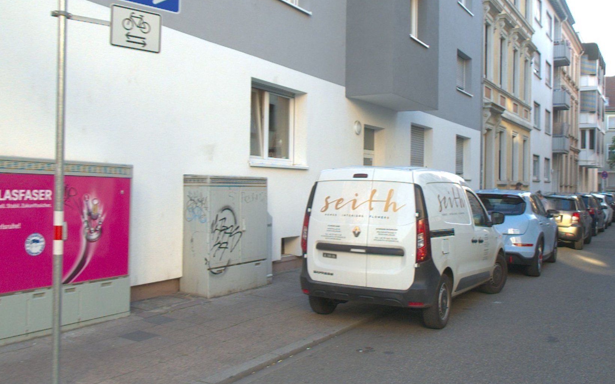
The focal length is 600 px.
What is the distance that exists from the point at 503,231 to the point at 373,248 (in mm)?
3583

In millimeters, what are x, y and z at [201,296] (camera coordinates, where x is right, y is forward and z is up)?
(-1409, 8114, -1334)

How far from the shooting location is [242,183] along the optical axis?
28.3 ft

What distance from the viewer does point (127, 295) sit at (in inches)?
268

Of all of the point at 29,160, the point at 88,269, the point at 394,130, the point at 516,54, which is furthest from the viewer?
the point at 516,54

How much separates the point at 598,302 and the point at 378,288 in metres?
3.87

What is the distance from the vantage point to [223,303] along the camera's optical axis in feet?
25.6

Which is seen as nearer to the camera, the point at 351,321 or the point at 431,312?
the point at 431,312

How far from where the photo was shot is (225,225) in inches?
327

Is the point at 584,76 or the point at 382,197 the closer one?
the point at 382,197

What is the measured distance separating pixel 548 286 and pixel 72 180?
750cm

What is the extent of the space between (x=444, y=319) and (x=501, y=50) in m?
21.3

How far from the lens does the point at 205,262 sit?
8.13 meters

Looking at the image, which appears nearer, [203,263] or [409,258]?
[409,258]

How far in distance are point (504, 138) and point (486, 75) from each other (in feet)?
19.6

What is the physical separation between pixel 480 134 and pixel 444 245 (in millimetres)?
15869

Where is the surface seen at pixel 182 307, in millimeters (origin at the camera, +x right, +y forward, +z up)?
(-1529, 7466, -1355)

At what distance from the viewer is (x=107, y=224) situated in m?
6.59

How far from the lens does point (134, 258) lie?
729cm

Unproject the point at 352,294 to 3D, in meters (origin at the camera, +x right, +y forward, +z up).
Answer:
(0.50, 6.71, -1.08)

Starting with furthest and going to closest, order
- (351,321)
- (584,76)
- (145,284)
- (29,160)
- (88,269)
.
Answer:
(584,76) → (145,284) → (351,321) → (88,269) → (29,160)

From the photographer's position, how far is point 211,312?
24.1 ft

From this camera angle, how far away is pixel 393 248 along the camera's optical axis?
6.51 m
